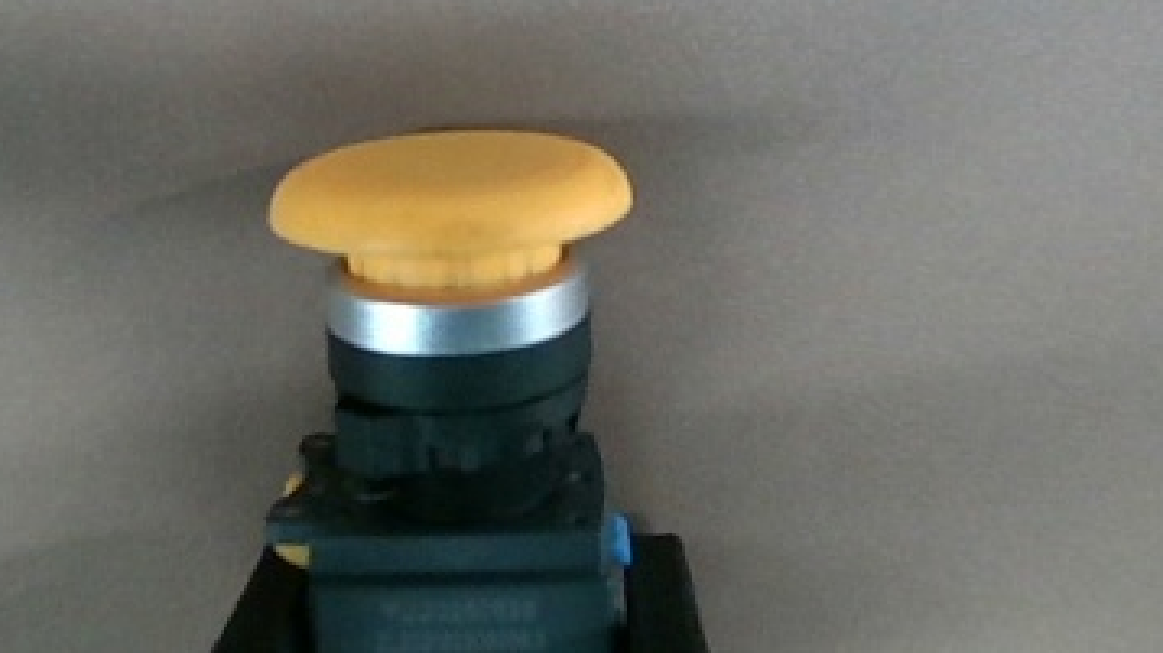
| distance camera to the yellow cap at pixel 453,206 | 13.9 cm |
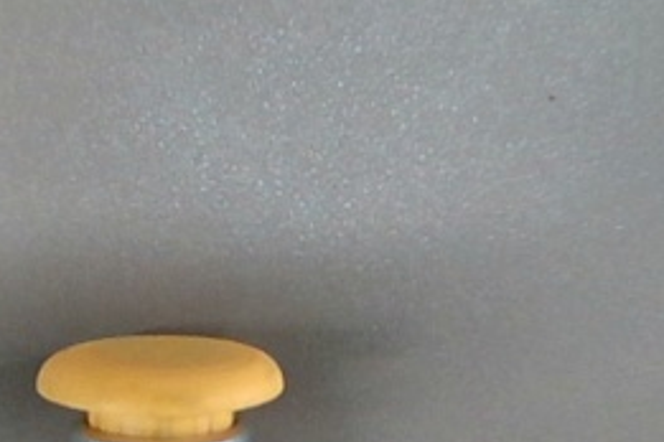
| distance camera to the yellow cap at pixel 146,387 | 16.0 cm |
